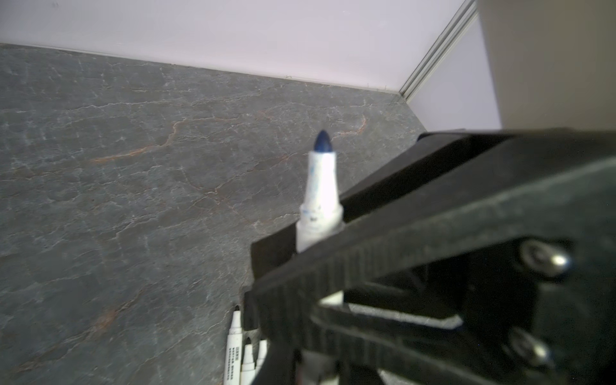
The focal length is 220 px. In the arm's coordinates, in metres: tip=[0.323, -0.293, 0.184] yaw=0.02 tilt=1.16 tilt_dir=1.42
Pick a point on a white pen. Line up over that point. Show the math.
White pen: at (234, 338)
Going straight down, the gripper lands at: (310, 314)
Offset right in the image ≈ -0.018 m
Offset up in the image ≈ 0.004 m
Image right, in the arm's axes = (cos(yaw), sin(yaw)) = (cos(0.02), sin(0.02)) = (1.000, 0.020)
Image up, in the arm's axes = (-sin(yaw), cos(yaw)) = (-0.020, 1.000)
Move = offset right × image right + offset up × image up = -0.018 × (1.000, 0.020) + 0.004 × (-0.020, 1.000) = (-0.018, 0.004) m
Target = tip + move = (0.323, -0.293) + (-0.018, 0.004) = (0.305, -0.289) m
Length of the move = √((-0.018)² + 0.004²) = 0.018 m
Lined up before moving (within 0.02 m)? 0.018 < 0.02, so yes
